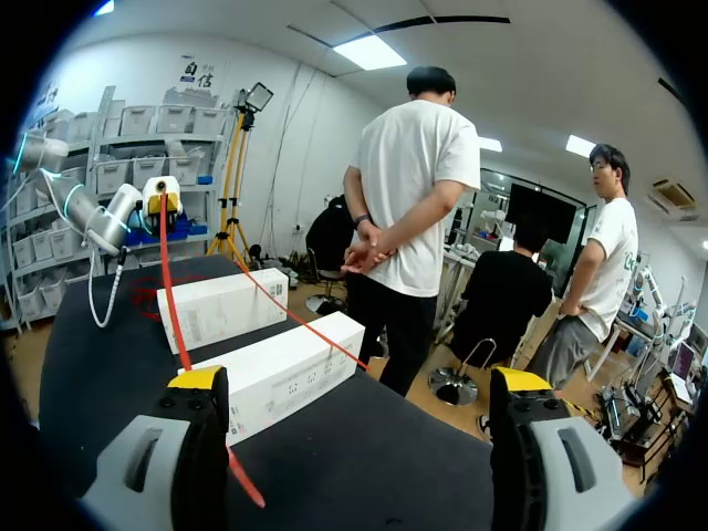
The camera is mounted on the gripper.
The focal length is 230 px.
Operator: Need depth of pixel (465, 248) from the camera. Round it.
Robot: roughly 170cm
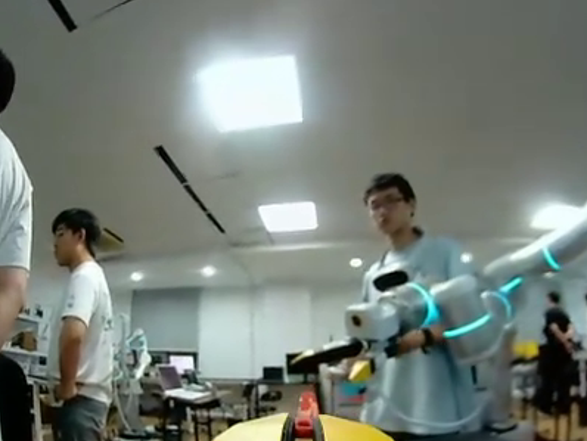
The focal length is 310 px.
Operator: Need depth of pixel (478, 44) from the camera. Round it.
Robot: roughly 144cm
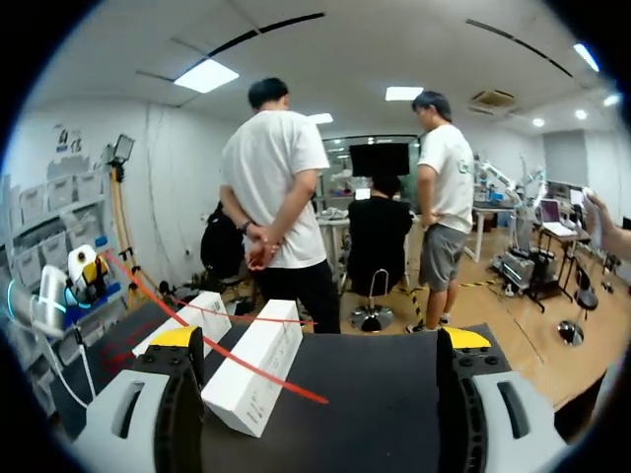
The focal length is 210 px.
Operator: Need depth of pixel (454, 213) from the camera. Round it.
Robot: roughly 93cm
